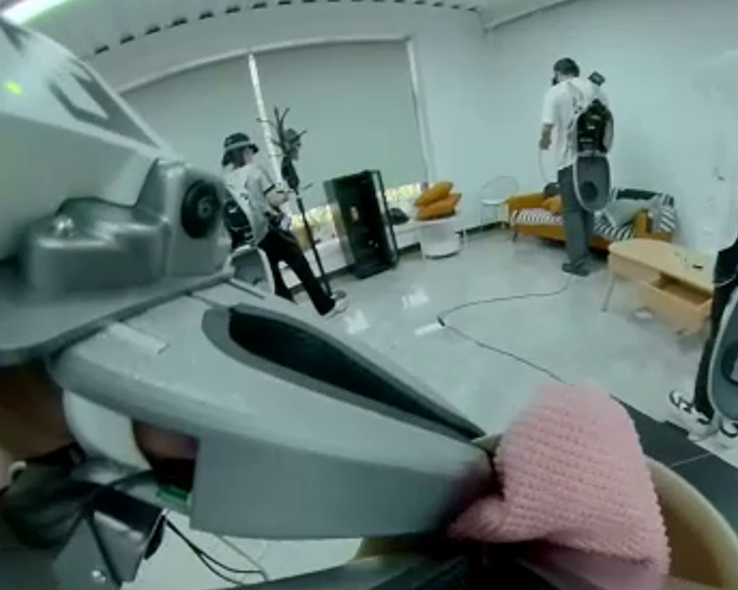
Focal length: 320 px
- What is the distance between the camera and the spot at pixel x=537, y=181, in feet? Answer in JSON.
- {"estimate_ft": 12.5}
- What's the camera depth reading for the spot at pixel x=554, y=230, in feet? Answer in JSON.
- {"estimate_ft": 9.4}
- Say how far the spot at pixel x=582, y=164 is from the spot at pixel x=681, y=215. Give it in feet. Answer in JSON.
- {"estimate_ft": 3.5}
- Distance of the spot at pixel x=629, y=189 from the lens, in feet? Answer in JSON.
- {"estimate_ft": 7.8}
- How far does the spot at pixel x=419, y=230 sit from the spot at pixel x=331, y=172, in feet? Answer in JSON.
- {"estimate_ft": 3.7}
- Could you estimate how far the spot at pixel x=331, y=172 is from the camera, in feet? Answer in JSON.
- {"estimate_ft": 11.9}
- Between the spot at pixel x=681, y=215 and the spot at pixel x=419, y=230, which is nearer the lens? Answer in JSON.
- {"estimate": "spot at pixel x=681, y=215"}
